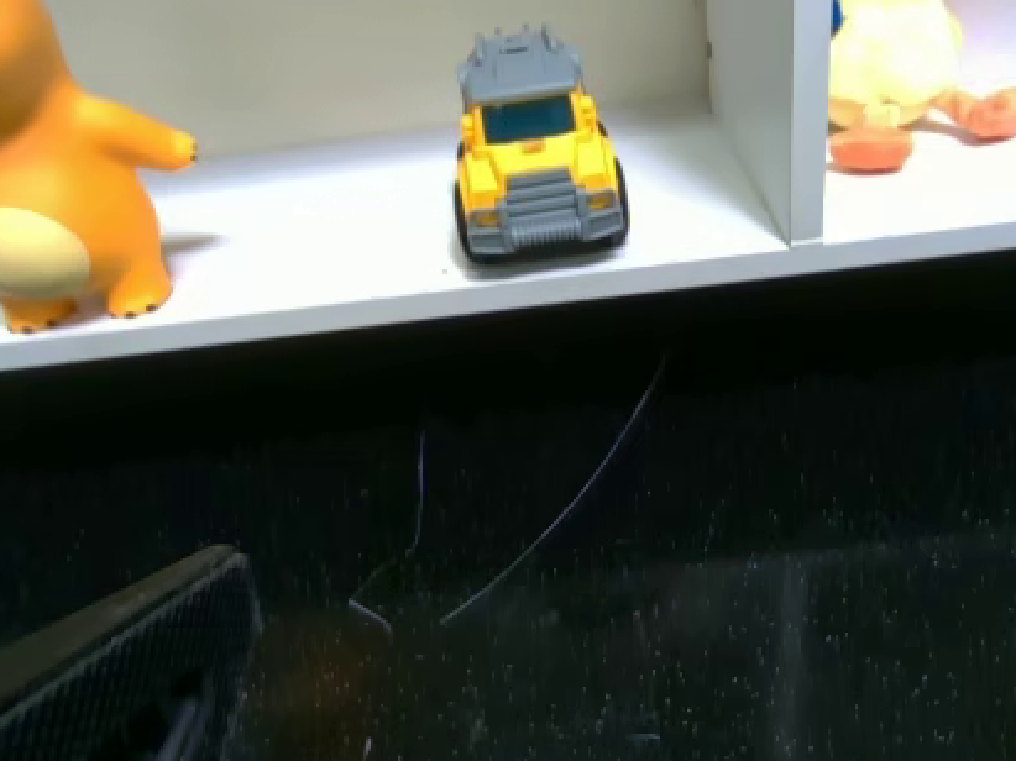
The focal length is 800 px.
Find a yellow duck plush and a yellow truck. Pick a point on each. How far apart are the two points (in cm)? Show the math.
Yellow duck plush: at (898, 30), depth ~ 32.4 cm
Yellow truck: at (542, 189), depth ~ 27.7 cm
Gap across the image ~ 16.1 cm
Depth gap = 32.4 - 27.7 = 4.7 cm
Total distance = sqrt(gap across the image**2 + depth gap**2) = sqrt(16.1**2 + 4.7**2) = 16.8 cm
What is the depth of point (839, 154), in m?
0.322
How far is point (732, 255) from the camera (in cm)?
28.6
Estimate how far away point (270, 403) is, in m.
0.424
